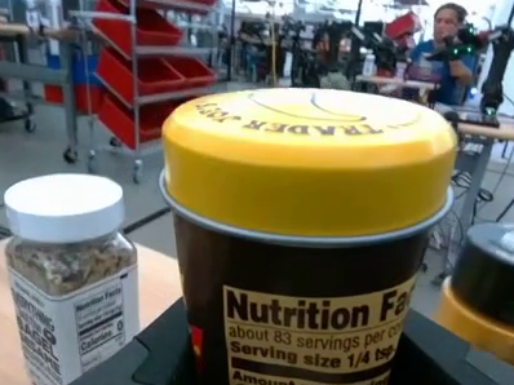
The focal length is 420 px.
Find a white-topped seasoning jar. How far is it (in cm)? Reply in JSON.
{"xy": [71, 253], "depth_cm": 16.5}
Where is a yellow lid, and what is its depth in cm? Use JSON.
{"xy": [297, 162], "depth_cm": 5.1}
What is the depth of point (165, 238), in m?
2.31
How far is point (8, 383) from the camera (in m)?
0.21
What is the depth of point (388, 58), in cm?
215.2
